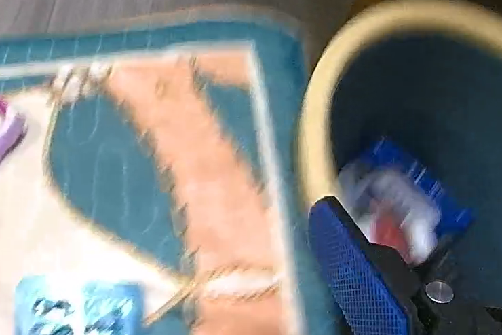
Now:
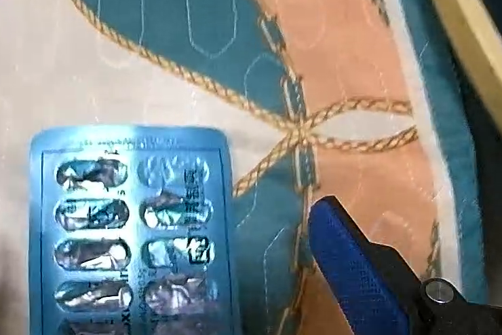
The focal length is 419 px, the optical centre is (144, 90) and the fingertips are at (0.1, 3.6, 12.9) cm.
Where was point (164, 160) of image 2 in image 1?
[100, 301]
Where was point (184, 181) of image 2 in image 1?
[112, 315]
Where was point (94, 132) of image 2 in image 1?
[57, 280]
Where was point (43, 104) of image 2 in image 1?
[24, 256]
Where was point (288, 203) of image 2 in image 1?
[179, 332]
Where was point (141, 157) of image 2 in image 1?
[86, 298]
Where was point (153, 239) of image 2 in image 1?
out of view
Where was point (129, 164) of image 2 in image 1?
[77, 303]
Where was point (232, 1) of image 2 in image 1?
[156, 193]
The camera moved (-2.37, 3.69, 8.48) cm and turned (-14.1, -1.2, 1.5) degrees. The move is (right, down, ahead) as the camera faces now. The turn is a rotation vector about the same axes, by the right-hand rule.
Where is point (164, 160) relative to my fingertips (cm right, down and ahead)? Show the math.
Same point in image 1: (100, 301)
Lens distortion: too large to triangulate
Estimated depth ≈ 13.8 cm
Right of the camera = (x − centre x) × depth ÷ focal length = (164 − 144) × 13.8 ÷ 419 = 0.7 cm
Down from the camera = (y − centre y) × depth ÷ focal length = (160 − 90) × 13.8 ÷ 419 = 2.3 cm
Offset = (right, down, depth) − fingertips = (0.7, 2.3, 13.8) − (0.1, 3.6, 12.9) = (0.6, -1.3, 0.9) cm
Between the fingers? maybe
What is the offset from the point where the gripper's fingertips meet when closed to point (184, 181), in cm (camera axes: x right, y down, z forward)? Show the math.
Same point in image 1: (112, 315)
Lens distortion: too large to triangulate
Estimated depth ≈ 13.6 cm
Right of the camera = (x − centre x) × depth ÷ focal length = (184 − 144) × 13.6 ÷ 419 = 1.3 cm
Down from the camera = (y − centre y) × depth ÷ focal length = (181 − 90) × 13.6 ÷ 419 = 3.0 cm
Offset = (right, down, depth) − fingertips = (1.3, 3.0, 13.6) − (0.1, 3.6, 12.9) = (1.2, -0.6, 0.7) cm
Between the fingers? maybe
